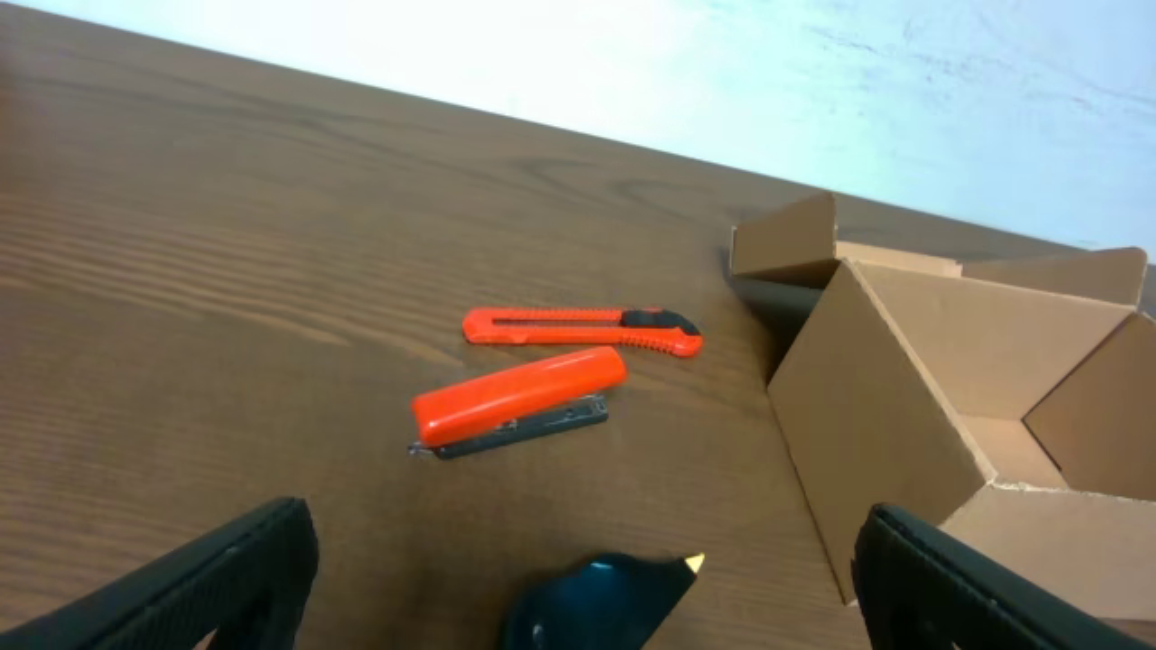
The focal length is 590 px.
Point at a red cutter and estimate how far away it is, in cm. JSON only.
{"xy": [647, 327], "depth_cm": 36.2}
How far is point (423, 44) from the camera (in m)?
0.547
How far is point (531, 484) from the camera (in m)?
0.274
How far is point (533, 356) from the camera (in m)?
0.336
